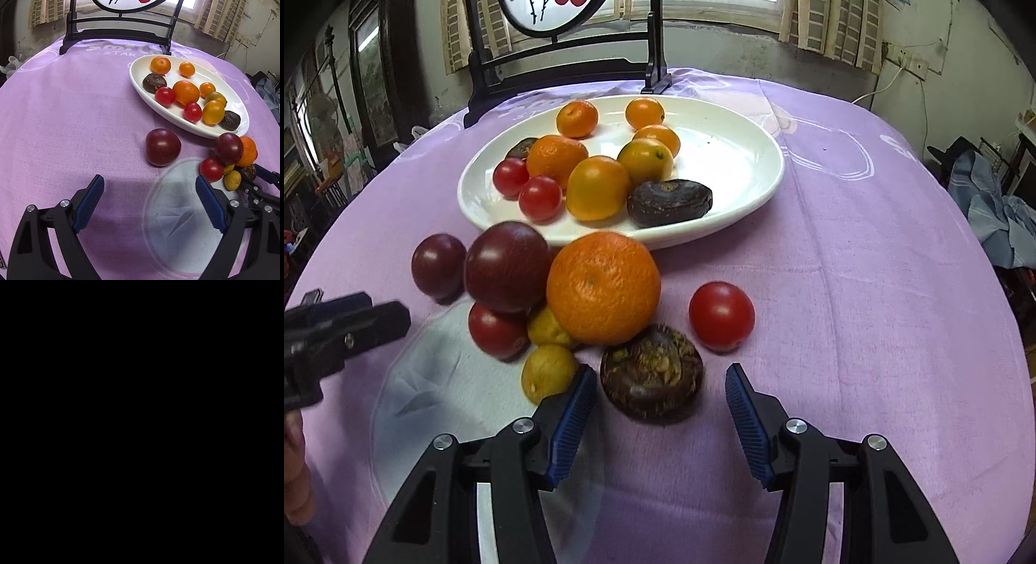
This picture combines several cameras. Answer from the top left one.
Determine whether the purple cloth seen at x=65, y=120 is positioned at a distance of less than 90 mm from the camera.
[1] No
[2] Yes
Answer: [1] No
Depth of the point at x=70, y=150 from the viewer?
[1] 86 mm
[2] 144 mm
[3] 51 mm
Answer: [2] 144 mm
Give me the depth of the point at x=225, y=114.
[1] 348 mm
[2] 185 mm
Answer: [2] 185 mm
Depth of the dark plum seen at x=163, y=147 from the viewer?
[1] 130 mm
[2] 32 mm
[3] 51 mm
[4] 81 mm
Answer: [1] 130 mm
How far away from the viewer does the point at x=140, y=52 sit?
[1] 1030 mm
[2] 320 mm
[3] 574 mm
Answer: [2] 320 mm
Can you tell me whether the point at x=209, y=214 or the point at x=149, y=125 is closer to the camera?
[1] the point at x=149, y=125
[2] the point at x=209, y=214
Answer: [2] the point at x=209, y=214
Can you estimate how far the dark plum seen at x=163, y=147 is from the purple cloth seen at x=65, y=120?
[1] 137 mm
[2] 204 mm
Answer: [1] 137 mm
